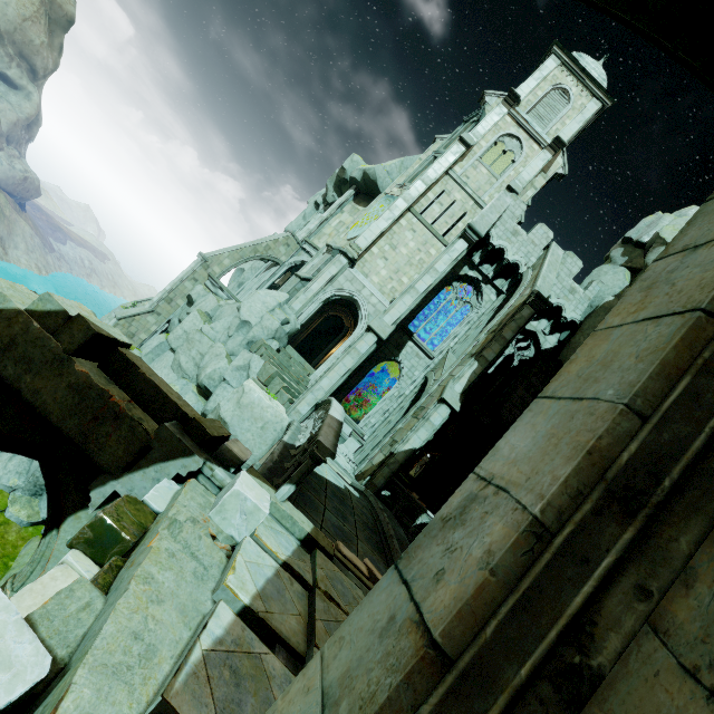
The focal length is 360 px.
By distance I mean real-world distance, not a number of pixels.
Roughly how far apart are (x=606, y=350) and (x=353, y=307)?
2517 cm

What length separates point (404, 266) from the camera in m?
21.4

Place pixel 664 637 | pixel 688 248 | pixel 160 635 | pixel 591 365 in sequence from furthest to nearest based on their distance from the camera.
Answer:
pixel 160 635 → pixel 688 248 → pixel 591 365 → pixel 664 637

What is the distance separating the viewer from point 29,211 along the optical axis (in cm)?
5466

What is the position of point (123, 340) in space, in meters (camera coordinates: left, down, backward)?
(3.37, -0.23, -5.14)

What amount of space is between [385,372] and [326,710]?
28.1m

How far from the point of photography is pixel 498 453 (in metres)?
1.52

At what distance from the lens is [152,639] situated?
7.63 feet

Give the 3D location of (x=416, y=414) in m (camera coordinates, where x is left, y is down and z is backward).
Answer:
(-2.68, 2.58, -16.05)

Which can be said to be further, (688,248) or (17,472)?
(17,472)

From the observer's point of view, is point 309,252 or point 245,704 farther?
point 309,252

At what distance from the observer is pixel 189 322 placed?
20469 mm

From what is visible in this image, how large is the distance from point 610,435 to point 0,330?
6300 mm

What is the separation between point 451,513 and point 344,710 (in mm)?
711

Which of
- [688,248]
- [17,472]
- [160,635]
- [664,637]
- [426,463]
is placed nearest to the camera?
[664,637]

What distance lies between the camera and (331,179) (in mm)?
30703

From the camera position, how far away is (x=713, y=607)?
3.13 feet

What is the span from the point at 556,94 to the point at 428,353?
66.6 ft

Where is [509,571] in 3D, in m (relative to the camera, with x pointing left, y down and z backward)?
(-0.45, 0.64, -1.06)

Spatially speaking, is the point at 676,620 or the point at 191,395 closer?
the point at 676,620

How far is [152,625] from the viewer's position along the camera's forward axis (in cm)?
241

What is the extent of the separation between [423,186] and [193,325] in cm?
1577

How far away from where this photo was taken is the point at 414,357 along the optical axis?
21.1 metres
